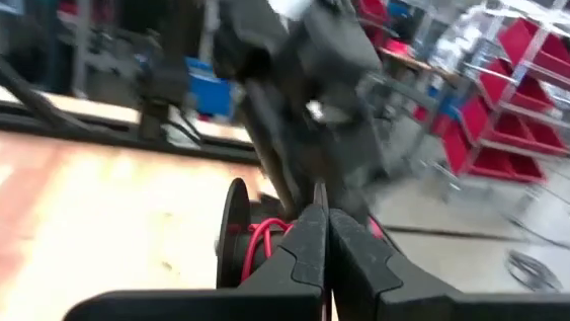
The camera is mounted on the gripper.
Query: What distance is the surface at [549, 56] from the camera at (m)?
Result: Somewhere near 2.42 m.
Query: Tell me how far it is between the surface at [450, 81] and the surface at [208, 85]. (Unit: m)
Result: It comes to 2.34 m.
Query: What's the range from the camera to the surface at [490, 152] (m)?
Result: Its depth is about 2.88 m.
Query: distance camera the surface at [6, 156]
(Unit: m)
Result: Depth: 0.46 m.
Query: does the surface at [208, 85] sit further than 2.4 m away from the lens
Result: no
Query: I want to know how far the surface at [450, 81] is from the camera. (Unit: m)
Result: It's roughly 3.05 m from the lens.
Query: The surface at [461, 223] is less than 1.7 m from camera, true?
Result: no
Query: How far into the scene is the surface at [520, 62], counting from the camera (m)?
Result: Maybe 2.42 m.
